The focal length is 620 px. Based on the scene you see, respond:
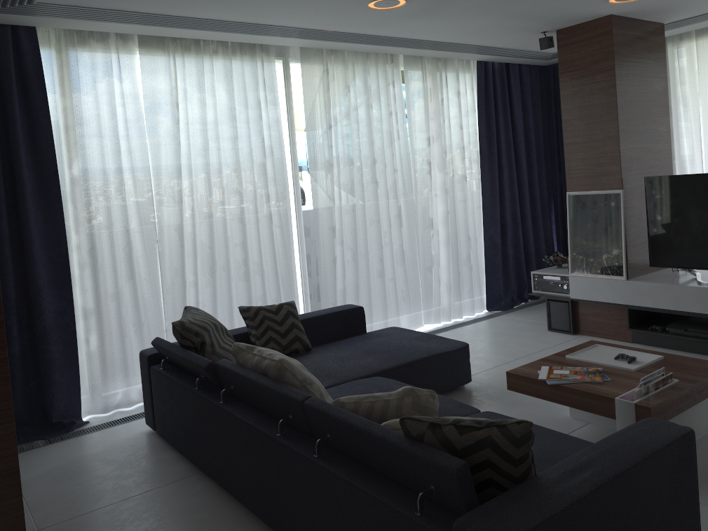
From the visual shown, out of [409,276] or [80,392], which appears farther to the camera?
[409,276]

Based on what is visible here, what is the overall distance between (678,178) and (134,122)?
3.96 m

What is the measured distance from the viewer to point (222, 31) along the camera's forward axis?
4182 millimetres

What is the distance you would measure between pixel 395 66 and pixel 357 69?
0.41 metres

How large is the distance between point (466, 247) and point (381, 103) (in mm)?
1690

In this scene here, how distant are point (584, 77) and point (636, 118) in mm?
515

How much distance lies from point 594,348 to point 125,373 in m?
3.04

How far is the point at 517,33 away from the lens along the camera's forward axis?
498 cm

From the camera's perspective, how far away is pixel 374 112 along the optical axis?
5.44 m

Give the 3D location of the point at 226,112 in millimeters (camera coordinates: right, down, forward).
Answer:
(-968, -1163, 4626)

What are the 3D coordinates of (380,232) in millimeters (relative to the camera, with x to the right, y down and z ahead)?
(233, -289, 5467)

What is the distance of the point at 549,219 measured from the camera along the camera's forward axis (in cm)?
689

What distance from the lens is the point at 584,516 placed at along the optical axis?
5.87 ft

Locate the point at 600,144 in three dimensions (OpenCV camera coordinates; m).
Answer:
(1.95, -0.96, 4.84)

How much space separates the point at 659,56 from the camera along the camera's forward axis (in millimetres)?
5004

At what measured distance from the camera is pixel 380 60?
5408 mm

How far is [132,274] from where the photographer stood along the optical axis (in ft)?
14.0

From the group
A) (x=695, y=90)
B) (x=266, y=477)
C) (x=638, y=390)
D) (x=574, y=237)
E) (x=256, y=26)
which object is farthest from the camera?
(x=695, y=90)

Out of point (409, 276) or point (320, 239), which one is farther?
point (409, 276)

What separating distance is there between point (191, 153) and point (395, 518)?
10.9 ft

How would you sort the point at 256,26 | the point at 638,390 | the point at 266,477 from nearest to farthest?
the point at 266,477 < the point at 638,390 < the point at 256,26

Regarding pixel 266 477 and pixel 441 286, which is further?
pixel 441 286

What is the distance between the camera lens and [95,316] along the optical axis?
4.17 m
